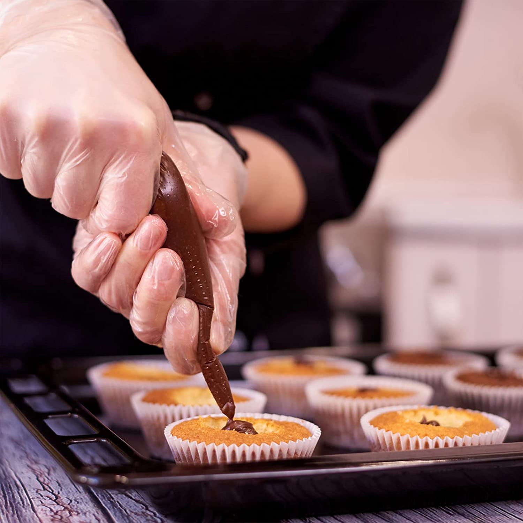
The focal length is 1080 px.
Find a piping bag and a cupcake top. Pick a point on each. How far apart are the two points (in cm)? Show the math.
Piping bag: pixel (195, 280), depth ≈ 47.6 cm
Cupcake top: pixel (232, 437), depth ≈ 48.8 cm
Offset in the image plane ≈ 7.3 cm
Depth offset = 48.8 − 47.6 = 1.2 cm
Straight-line distance = √(offset in the image plane² + depth offset²) = √(7.3² + 1.2²) = 7.4 cm
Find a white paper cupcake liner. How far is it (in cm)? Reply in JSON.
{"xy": [242, 449], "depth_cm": 48.1}
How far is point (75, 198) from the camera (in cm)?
46.7
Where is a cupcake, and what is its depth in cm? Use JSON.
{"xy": [241, 444], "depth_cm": 48.1}
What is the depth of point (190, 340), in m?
0.47
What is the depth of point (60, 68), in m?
0.46
